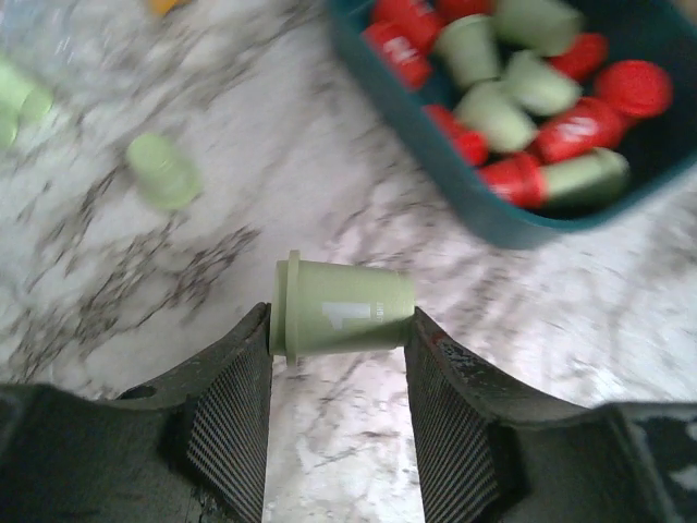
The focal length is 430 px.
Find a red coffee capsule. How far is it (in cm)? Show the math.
Position in the image: (390, 44)
Edge pixels: (373, 24), (424, 82)
Size in pixels = √((424 − 373)² + (82 − 24)²) = 77 px
Actual size ≈ 4.8 cm
Distance from the camera = focal length × actual size / size in pixels = 430 × 4.8 / 77 = 26.8 cm
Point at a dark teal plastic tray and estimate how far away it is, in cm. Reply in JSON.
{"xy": [645, 29], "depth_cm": 25.2}
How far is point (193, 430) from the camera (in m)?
0.064
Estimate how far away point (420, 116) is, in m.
0.220
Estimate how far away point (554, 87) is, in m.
0.263
